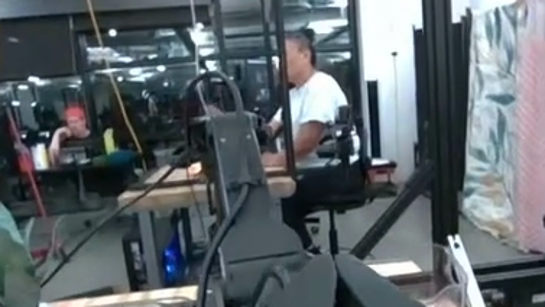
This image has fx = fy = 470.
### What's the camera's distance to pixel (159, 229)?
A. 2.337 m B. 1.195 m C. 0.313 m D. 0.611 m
A.

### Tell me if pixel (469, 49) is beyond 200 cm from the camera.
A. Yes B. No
A.

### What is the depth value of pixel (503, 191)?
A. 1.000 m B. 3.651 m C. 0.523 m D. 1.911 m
B.

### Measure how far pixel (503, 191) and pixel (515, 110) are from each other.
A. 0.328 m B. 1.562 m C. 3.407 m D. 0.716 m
D.

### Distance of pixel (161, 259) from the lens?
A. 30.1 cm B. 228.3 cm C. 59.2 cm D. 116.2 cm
B.

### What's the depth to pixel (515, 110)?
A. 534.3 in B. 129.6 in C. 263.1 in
B.

